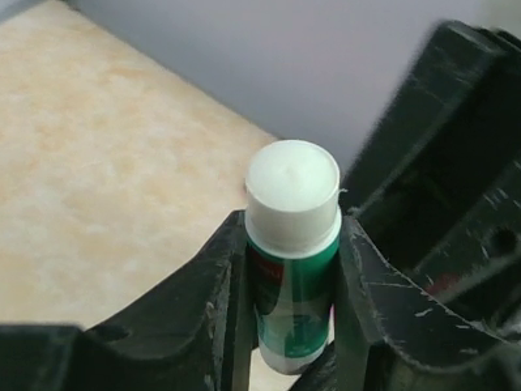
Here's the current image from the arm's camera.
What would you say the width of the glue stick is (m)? 0.018
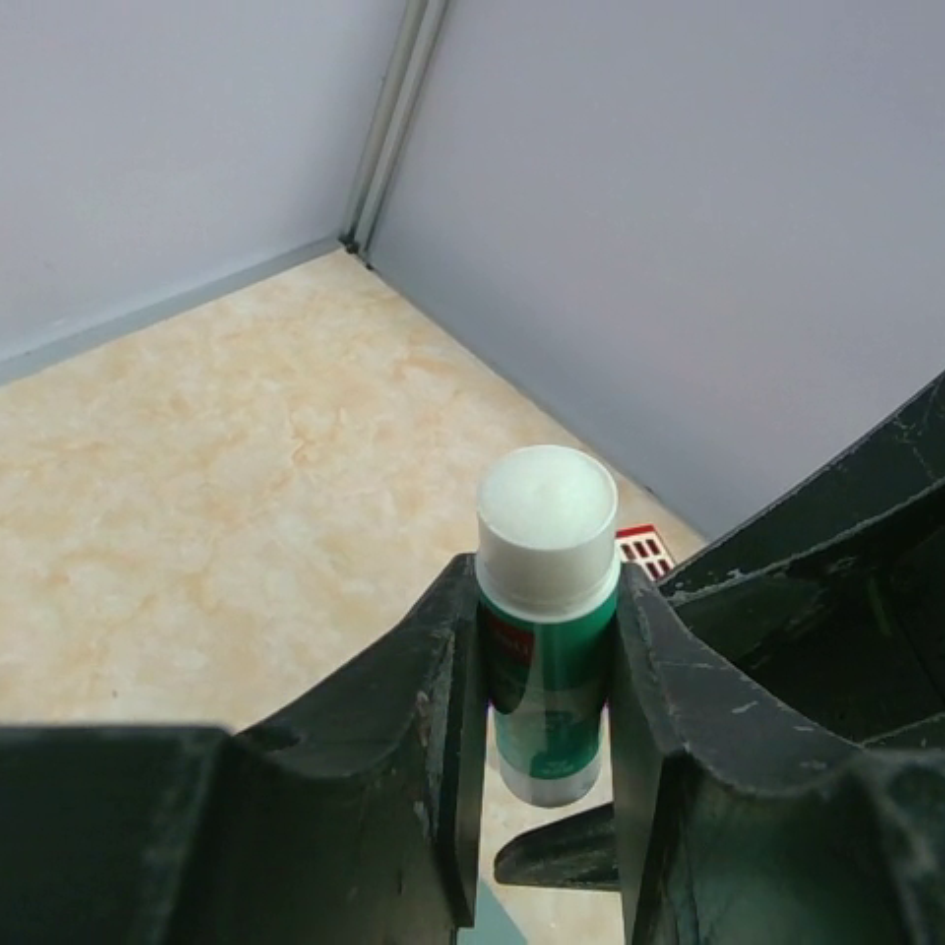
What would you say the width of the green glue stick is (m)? 0.017
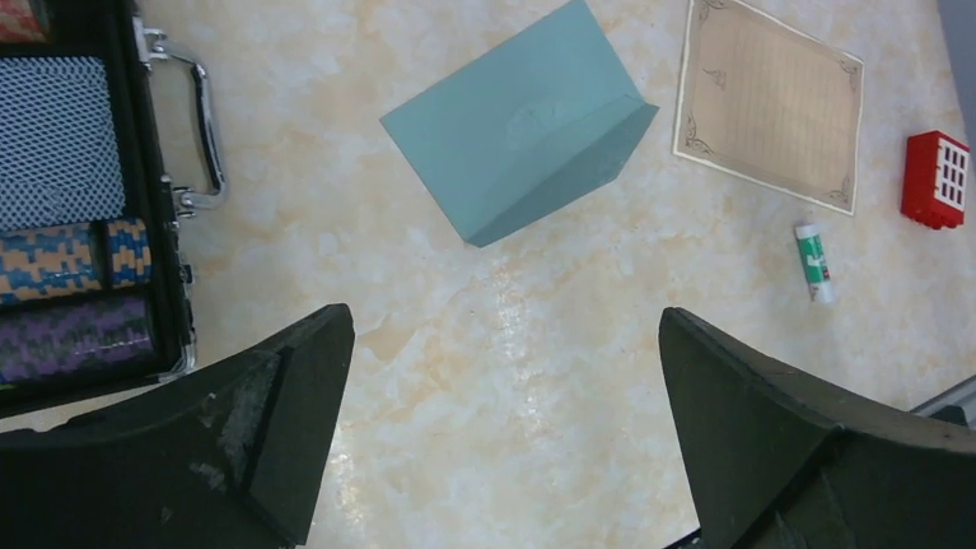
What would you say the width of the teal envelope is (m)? 0.138
